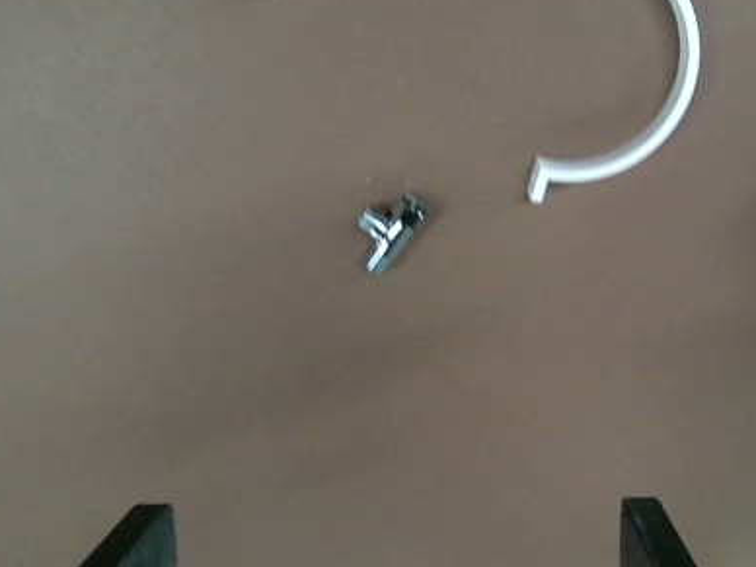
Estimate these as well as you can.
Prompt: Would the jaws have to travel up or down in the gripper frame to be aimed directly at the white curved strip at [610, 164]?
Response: You'd move up.

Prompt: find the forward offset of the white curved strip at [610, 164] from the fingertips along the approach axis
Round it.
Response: Around 35 cm to go.

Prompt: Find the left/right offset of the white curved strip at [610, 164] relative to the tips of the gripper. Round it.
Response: Something like 12 cm right.

